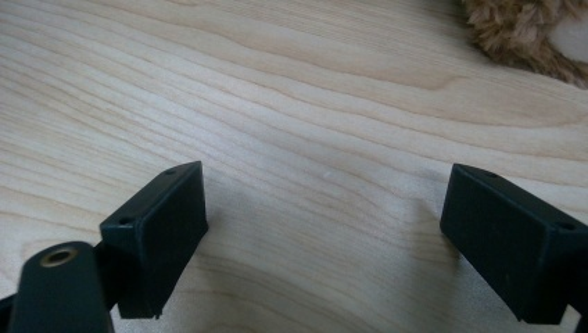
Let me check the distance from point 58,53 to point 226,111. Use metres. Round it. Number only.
0.09
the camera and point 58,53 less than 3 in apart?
no
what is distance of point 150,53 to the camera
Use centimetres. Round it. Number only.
14
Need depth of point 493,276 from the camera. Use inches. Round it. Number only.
3
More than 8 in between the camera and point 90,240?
no
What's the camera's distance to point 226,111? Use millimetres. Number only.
124
